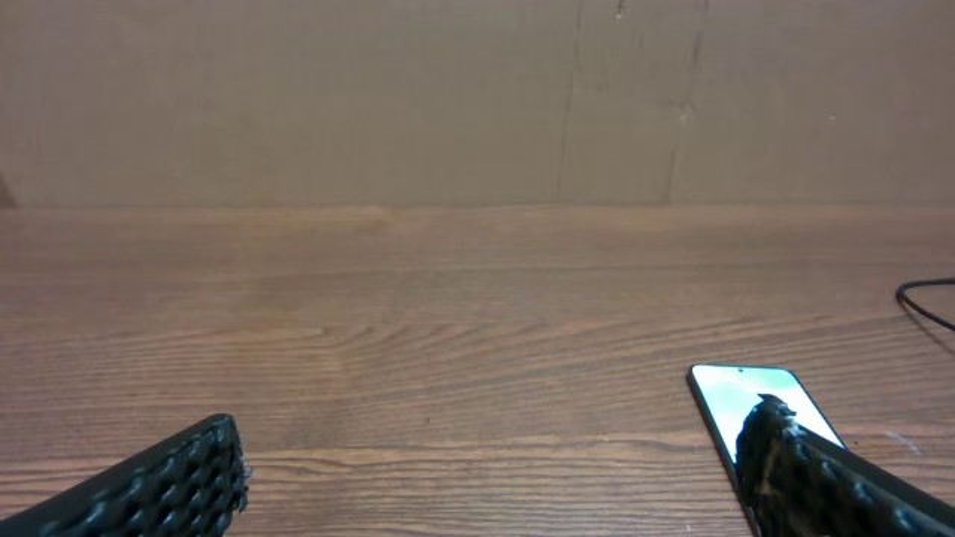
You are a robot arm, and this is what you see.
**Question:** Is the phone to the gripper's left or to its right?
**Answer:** Right

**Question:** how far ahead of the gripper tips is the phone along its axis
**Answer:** 19.2 centimeters

